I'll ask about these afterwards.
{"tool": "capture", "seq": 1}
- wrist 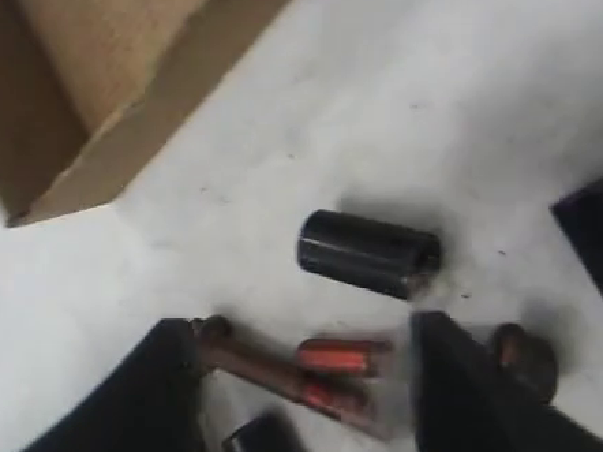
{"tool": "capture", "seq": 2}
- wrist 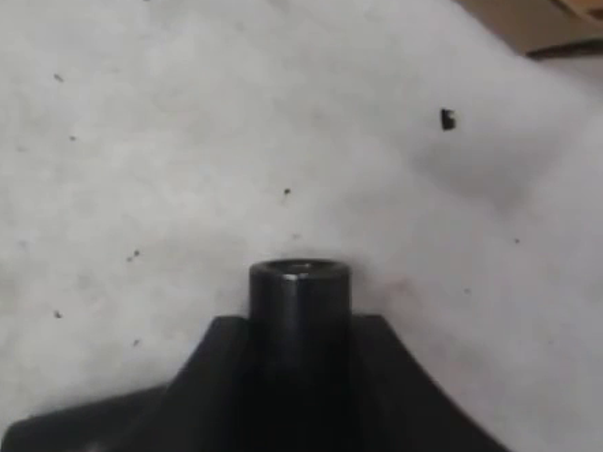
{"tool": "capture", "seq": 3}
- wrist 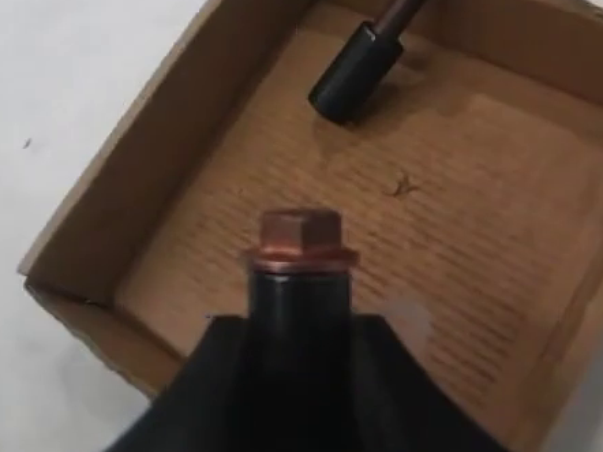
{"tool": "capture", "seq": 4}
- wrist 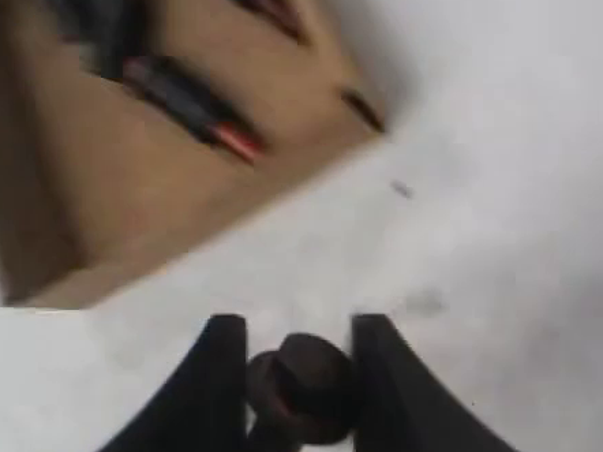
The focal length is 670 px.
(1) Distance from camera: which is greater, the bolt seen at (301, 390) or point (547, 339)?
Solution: point (547, 339)
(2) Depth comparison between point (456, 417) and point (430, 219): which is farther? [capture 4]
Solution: point (430, 219)
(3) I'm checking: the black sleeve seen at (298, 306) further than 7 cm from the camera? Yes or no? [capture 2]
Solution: yes
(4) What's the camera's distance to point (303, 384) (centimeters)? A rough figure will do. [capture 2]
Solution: 11 cm
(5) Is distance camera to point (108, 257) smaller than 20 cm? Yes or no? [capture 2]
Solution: yes
